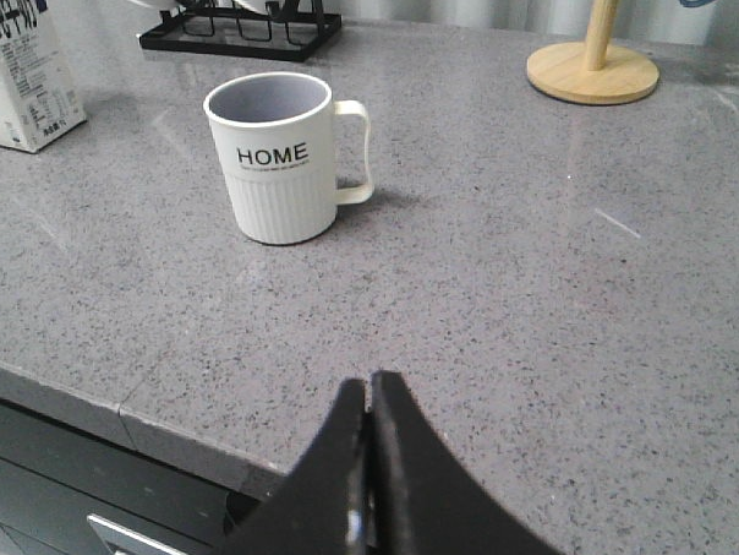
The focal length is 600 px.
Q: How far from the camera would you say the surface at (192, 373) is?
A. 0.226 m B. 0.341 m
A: B.
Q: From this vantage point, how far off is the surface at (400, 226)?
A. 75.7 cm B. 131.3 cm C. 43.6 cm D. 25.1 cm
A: C.
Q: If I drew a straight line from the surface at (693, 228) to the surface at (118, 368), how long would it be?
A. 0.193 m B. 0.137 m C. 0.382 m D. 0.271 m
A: C.
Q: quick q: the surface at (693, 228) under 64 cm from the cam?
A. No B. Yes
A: B.
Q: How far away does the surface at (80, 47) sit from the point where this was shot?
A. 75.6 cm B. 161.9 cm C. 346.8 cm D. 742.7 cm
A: A.
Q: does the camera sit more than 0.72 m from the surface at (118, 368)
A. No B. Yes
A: A.
